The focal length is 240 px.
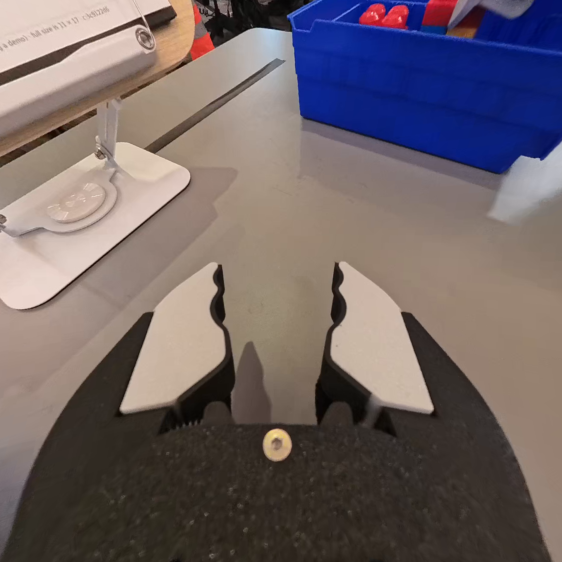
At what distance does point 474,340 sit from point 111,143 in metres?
0.408

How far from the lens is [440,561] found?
3.6 cm

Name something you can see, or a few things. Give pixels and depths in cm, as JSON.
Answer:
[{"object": "wooden board", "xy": [173, 48], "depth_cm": 19.7}]

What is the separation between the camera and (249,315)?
0.658 feet

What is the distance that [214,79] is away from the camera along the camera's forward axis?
0.433m

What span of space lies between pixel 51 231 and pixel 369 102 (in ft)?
1.266

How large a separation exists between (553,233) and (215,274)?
1.007 feet

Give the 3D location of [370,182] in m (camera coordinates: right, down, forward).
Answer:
(0.102, -0.114, 0.271)

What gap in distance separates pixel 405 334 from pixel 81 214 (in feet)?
1.080

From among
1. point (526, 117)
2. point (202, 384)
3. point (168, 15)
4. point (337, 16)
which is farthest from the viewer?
point (337, 16)

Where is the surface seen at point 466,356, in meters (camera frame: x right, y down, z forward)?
(0.136, 0.056, 0.172)

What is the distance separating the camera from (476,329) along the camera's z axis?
182mm

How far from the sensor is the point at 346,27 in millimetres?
236

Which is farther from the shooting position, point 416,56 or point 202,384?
point 416,56

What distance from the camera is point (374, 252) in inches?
8.78

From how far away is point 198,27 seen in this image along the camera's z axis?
1316 millimetres

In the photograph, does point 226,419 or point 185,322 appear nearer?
point 226,419

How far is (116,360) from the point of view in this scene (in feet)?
0.233
